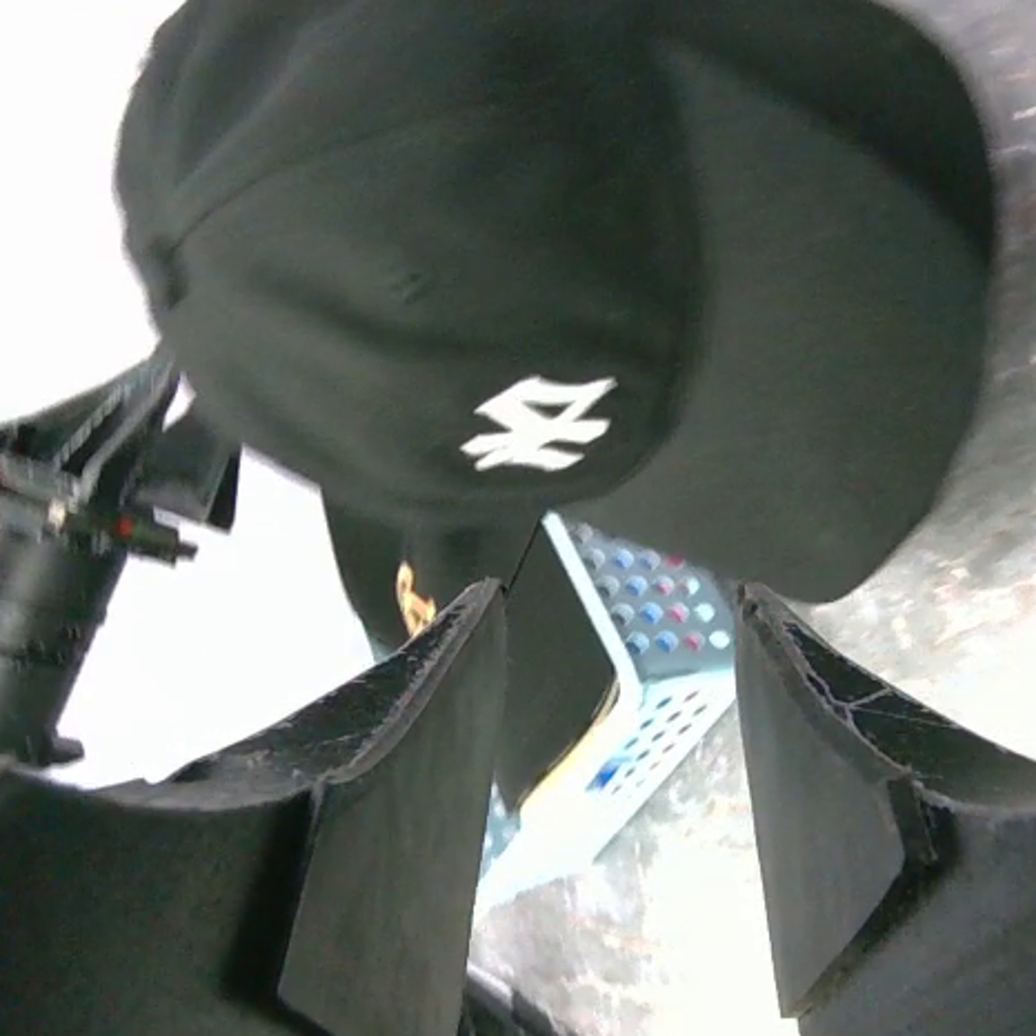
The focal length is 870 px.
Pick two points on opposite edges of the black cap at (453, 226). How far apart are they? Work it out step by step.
True span ≈ 23.2 cm
Edge pixels: (119, 163), (984, 326)
Span in pixels = √((984 − 119)² + (326 − 163)²) = 880 px
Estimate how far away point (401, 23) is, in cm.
19.8
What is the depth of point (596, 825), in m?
0.43
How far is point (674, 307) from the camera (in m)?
0.23
